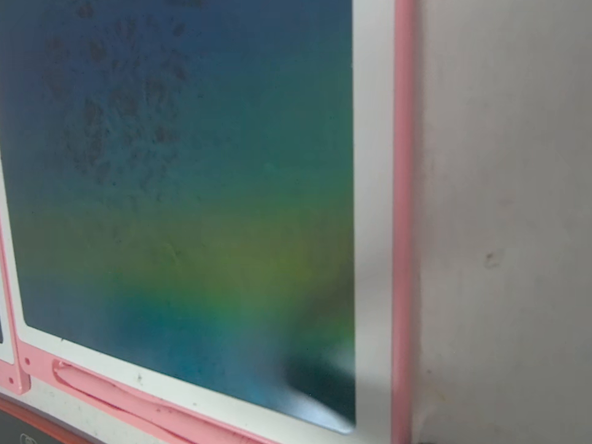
Question: Taking point (565, 226) as the closer one, how much farther is point (318, 414)?
Answer: 2.4 centimeters.

Question: Where along the depth axis is point (271, 4), counting from the camera?
Answer: 9.0 centimeters.

Question: From the camera's point of view, is point (373, 201) or point (75, 350) farther away?
Answer: Point (75, 350).

Question: What's the straight distance from point (373, 201) over to point (557, 227)?
Answer: 3.0 centimeters.

